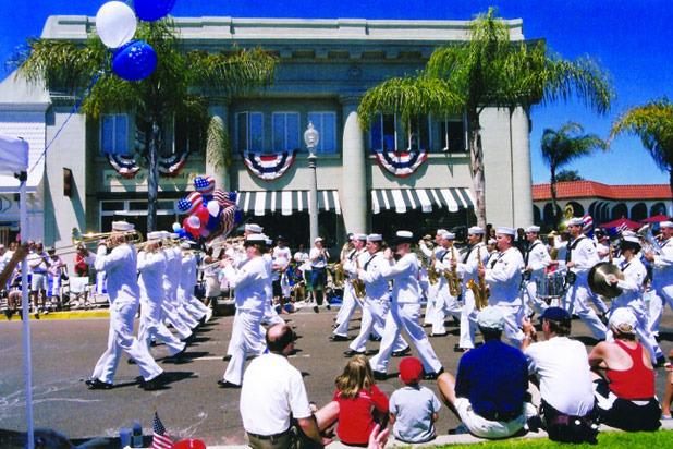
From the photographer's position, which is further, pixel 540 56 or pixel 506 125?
pixel 506 125

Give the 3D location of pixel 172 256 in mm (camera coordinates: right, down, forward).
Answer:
(-2956, 579, 10938)

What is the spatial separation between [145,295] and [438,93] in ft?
33.6

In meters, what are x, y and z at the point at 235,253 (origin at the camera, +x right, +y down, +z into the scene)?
(-1.96, 0.56, 11.83)

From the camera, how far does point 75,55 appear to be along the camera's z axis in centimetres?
1661

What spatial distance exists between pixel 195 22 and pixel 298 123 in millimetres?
5455

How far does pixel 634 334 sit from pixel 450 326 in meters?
7.45

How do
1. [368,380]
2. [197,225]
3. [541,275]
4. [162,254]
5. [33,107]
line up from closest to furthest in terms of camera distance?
[368,380], [162,254], [541,275], [197,225], [33,107]

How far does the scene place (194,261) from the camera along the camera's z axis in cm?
1264

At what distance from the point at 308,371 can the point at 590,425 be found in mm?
4502

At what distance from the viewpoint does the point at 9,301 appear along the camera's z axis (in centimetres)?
1488

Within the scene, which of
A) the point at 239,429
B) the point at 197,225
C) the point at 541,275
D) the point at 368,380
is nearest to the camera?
the point at 368,380

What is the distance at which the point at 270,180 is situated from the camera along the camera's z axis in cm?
2375

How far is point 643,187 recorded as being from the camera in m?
39.9

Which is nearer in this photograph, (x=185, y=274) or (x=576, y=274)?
(x=576, y=274)

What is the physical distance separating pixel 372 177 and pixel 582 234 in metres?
13.8

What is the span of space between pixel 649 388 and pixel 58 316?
13.9 metres

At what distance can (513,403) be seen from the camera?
15.3 feet

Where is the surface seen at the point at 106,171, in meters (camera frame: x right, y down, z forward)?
(-8.85, -2.03, 23.30)

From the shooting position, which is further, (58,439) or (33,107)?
(33,107)

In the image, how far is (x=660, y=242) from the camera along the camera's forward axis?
10812 millimetres

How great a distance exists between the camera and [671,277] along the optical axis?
9047 millimetres

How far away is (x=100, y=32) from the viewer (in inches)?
271
